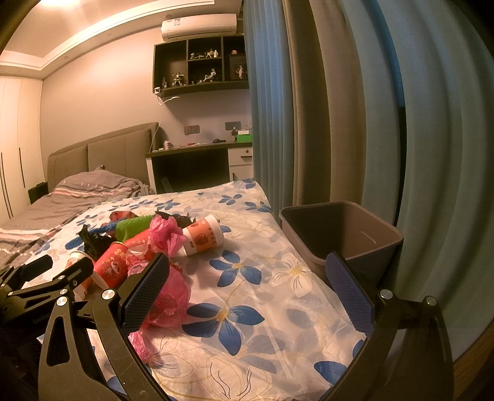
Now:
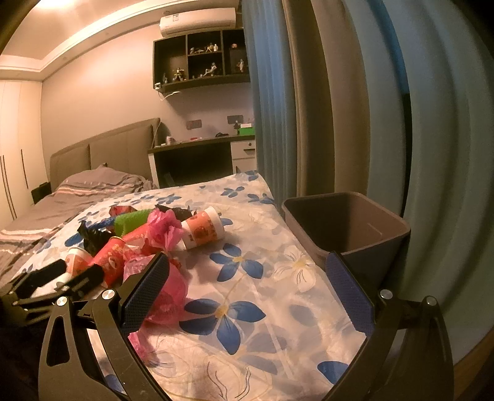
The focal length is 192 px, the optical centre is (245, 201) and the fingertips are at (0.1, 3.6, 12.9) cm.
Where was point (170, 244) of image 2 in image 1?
[172, 251]
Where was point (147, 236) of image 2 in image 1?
[150, 242]
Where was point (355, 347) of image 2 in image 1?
[349, 348]
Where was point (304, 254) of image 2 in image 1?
[300, 261]
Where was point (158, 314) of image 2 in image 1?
[162, 317]
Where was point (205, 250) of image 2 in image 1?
[205, 256]
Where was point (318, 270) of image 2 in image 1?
[314, 276]
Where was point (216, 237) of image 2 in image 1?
[215, 244]
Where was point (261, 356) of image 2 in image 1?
[261, 356]
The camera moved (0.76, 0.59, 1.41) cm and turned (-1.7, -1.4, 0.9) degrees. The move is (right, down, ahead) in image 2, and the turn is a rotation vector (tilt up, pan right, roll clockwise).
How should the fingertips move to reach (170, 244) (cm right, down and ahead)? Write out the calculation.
In image 1: (172, 251)
Lens distortion: small
Without the rotation = (172, 251) rotated by (1.7, 1.4, -0.9) degrees = (179, 246)
Parallax in x = 179 - 170 = 9 px, too small to triangulate
Depth ≈ 27.4 cm
Right of the camera ≈ -11.7 cm
Down from the camera ≈ 6.7 cm
From the fingertips = (right, down, depth) - fingertips = (-11.7, 6.7, 27.4) - (0.1, 3.6, 12.9) = (-11.8, 3.1, 14.5) cm
Between the fingers? no
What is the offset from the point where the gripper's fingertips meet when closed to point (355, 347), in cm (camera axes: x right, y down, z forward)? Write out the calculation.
In image 1: (349, 348)
Lens distortion: too large to triangulate
Depth ≈ 14.0 cm
Right of the camera ≈ 12.3 cm
Down from the camera ≈ 16.4 cm
From the fingertips = (right, down, depth) - fingertips = (12.3, 16.4, 14.0) - (0.1, 3.6, 12.9) = (12.2, 12.8, 1.1) cm
Between the fingers? no
